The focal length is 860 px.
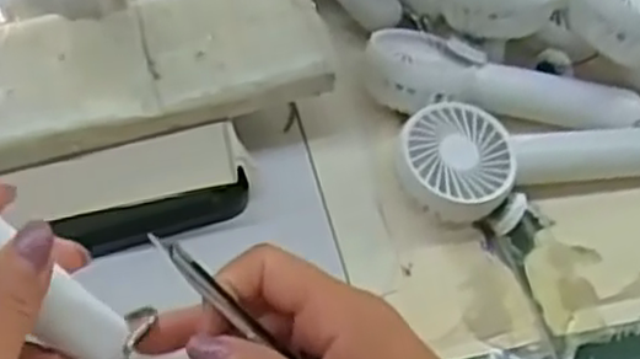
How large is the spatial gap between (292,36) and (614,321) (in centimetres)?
20.3

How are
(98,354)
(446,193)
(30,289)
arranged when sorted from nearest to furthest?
(30,289) → (98,354) → (446,193)

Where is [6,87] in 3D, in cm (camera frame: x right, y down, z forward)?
(-14.3, -4.2, 39.0)

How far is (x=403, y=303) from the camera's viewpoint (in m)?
0.406

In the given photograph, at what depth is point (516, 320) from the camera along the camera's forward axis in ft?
1.318

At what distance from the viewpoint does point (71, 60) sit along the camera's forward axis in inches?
15.95

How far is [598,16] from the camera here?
0.428 metres

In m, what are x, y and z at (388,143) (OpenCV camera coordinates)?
(0.035, -0.019, 0.442)

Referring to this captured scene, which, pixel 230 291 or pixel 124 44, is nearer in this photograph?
pixel 230 291

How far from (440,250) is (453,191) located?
3.2 cm

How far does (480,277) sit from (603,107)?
120 millimetres

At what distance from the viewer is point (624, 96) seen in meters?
0.458

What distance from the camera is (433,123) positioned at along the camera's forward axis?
0.421 metres

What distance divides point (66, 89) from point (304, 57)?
11.3cm

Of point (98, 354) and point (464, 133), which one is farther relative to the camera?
point (464, 133)

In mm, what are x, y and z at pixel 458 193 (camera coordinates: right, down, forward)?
(65, 7, 408)

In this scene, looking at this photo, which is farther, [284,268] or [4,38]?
[4,38]

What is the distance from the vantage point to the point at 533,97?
1.498 feet

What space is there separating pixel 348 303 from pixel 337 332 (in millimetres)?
13

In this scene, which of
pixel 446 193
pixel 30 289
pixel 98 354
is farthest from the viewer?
pixel 446 193

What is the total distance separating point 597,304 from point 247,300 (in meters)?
0.179

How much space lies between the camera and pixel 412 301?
0.406m

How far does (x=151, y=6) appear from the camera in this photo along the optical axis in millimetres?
431
